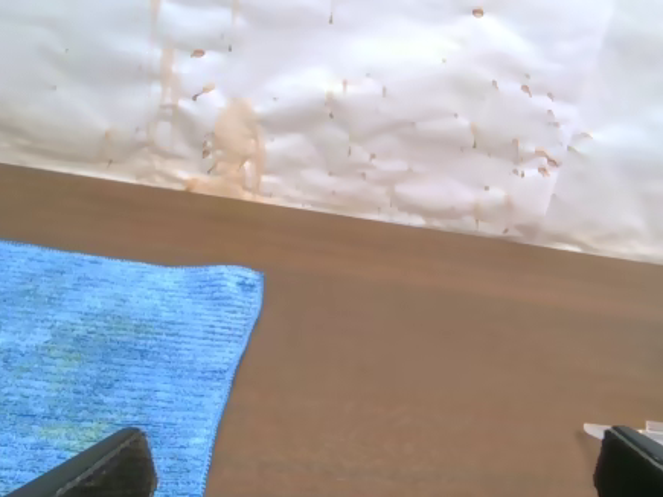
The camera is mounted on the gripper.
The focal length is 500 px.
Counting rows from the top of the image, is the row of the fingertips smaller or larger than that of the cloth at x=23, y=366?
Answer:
larger
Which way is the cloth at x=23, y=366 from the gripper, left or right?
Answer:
left
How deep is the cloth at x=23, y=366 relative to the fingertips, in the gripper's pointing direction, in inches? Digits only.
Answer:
6.8
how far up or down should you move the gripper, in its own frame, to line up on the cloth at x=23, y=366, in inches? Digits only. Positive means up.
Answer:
-4.7
